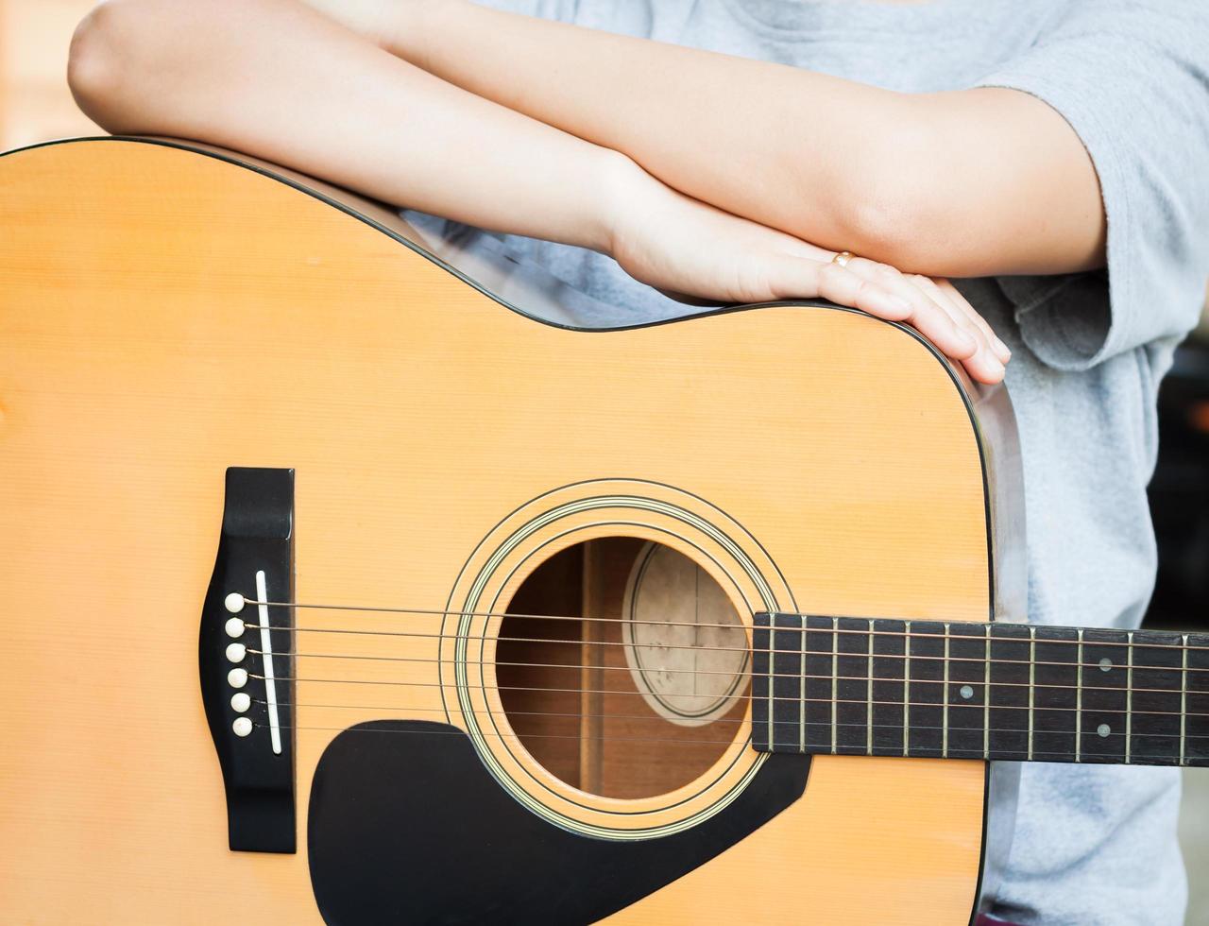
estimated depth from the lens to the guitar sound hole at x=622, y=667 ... 23.1 inches
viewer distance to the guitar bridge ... 22.4 inches
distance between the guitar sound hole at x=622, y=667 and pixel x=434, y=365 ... 5.2 inches
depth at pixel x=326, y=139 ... 23.0 inches
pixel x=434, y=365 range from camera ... 22.3 inches
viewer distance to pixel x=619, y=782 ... 24.8 inches
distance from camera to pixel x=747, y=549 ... 21.7 inches
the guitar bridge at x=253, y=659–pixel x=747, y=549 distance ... 7.2 inches
